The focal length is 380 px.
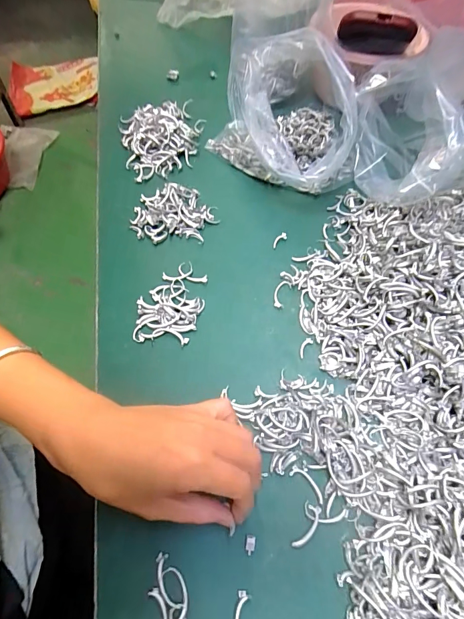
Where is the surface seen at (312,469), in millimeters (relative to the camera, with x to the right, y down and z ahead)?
(60, 119, 285)

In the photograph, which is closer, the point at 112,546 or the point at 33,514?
the point at 112,546

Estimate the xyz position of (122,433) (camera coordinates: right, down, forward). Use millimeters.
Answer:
(-66, 75, 228)

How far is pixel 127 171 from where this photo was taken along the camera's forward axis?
1.470 ft

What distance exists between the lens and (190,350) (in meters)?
0.335

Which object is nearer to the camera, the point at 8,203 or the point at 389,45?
the point at 389,45

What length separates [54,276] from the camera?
48.71 inches

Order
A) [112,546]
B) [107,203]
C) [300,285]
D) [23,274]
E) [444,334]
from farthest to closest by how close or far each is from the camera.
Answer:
[23,274] → [107,203] → [300,285] → [444,334] → [112,546]

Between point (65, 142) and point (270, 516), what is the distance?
1.706 m

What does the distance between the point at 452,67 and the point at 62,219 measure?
3.954 ft

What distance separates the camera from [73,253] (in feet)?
4.135

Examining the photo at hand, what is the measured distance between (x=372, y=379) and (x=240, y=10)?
566mm

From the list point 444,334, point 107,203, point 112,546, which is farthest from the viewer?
point 107,203

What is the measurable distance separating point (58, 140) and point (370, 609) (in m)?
1.792

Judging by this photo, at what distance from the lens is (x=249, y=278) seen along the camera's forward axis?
1.237 ft

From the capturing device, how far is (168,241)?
398 mm

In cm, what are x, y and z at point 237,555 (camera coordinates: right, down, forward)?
(0.3, 16.4, 25.5)

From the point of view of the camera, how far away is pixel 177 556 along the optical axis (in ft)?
0.827

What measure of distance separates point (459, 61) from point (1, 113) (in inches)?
70.12

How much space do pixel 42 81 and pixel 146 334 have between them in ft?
6.274

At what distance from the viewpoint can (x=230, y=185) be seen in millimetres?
446

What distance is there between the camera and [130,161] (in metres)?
0.456

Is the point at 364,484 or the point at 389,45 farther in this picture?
the point at 389,45
